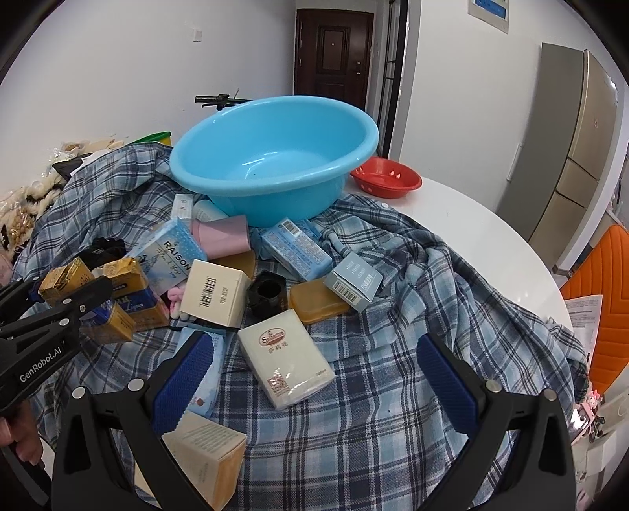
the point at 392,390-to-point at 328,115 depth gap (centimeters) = 19.3
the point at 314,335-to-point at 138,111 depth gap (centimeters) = 43.6
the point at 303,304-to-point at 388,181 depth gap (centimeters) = 24.7
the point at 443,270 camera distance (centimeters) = 23.3
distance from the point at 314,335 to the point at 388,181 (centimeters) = 38.9
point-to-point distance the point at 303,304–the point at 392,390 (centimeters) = 11.7
